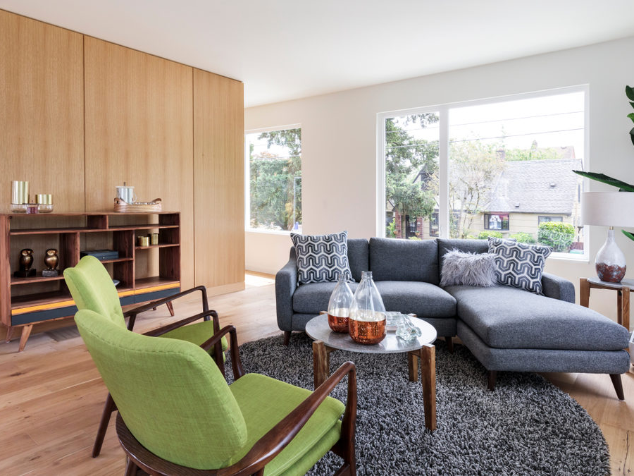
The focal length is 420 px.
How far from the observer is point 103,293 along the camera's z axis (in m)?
1.90

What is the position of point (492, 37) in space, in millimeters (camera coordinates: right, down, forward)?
(1676, -1924, 4030)

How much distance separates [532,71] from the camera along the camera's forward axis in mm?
4552

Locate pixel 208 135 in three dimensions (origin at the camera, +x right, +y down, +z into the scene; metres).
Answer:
(-1.34, -1.27, 5.14)

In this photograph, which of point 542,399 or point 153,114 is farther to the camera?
point 153,114

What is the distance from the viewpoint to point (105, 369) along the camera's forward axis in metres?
1.07

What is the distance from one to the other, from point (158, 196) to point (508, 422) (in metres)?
3.96

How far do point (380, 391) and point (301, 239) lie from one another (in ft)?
5.56

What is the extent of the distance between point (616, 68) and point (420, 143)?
2.10 metres

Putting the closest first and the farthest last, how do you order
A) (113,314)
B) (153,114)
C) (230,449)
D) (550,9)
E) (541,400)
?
(230,449), (113,314), (541,400), (550,9), (153,114)

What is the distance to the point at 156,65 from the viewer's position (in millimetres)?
4571

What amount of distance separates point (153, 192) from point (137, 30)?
1.61 m

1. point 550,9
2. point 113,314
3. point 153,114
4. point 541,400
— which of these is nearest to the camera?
point 113,314

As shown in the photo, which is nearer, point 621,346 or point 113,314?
point 113,314

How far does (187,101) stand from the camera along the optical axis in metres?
4.90

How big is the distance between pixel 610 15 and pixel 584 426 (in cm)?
335

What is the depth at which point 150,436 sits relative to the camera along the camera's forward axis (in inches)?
43.7

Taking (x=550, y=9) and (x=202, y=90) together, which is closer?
(x=550, y=9)

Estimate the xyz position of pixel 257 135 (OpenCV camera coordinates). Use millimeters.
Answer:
(-1021, -1760, 7163)

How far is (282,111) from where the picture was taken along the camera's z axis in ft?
21.8

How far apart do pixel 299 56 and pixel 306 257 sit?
230cm

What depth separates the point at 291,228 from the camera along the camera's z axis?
22.5 feet

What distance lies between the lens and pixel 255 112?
7042mm
